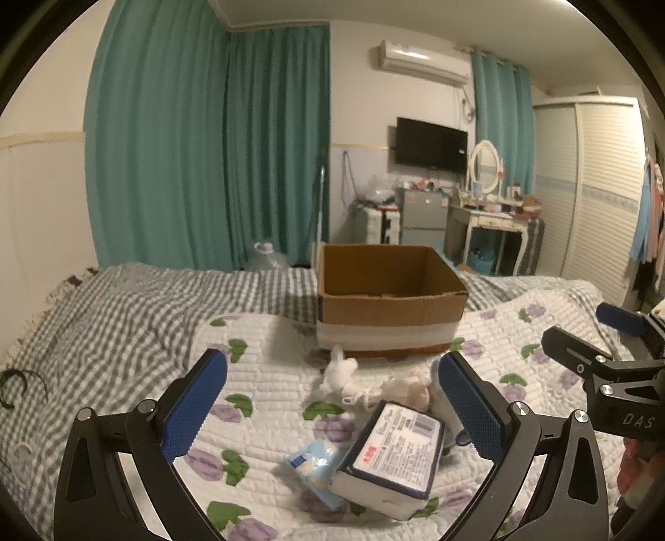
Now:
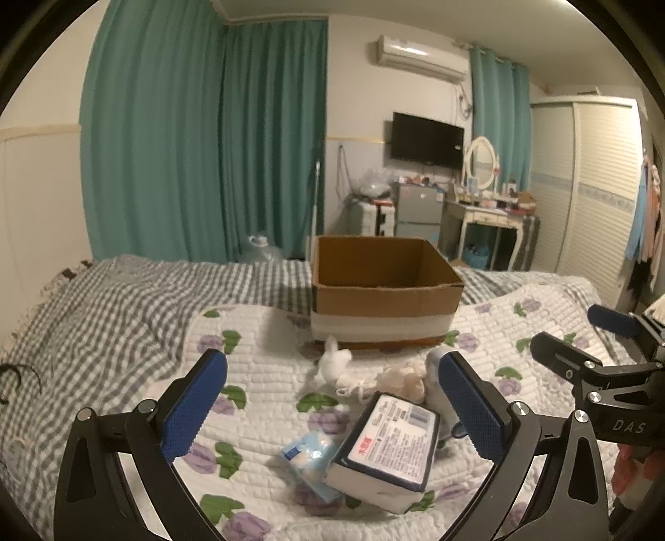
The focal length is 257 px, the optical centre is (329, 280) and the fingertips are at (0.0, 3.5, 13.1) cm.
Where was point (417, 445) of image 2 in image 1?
[421, 454]
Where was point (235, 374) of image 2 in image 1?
[241, 383]
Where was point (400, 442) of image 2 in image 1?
[405, 450]
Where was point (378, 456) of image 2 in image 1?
[382, 465]
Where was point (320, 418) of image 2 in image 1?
[325, 426]
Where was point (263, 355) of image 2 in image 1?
[269, 363]
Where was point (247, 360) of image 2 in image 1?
[253, 369]
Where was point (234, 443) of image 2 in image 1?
[240, 451]
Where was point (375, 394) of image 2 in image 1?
[380, 403]
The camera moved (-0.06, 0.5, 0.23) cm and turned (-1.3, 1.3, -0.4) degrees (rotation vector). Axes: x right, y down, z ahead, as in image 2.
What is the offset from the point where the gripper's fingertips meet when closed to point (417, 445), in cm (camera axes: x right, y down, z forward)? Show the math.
Same point in image 1: (421, 454)
Lens distortion: too large to triangulate
Depth by eye ≈ 17.7 cm
Right of the camera ≈ 7.5 cm
Down from the camera ≈ 14.2 cm
From the fingertips = (right, down, depth) - fingertips = (7.5, 14.2, 17.7) - (0.0, 3.5, 13.1) = (7.5, 10.7, 4.6) cm
Is that point where the fingertips would close? no
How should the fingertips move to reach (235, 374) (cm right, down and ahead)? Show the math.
Same point in image 1: (241, 383)
Lens distortion: too large to triangulate
Depth by eye ≈ 31.4 cm
Right of the camera ≈ -12.7 cm
Down from the camera ≈ 12.8 cm
From the fingertips = (right, down, depth) - fingertips = (-12.7, 12.8, 31.4) - (0.0, 3.5, 13.1) = (-12.7, 9.3, 18.3) cm
Is that point where the fingertips would close? no
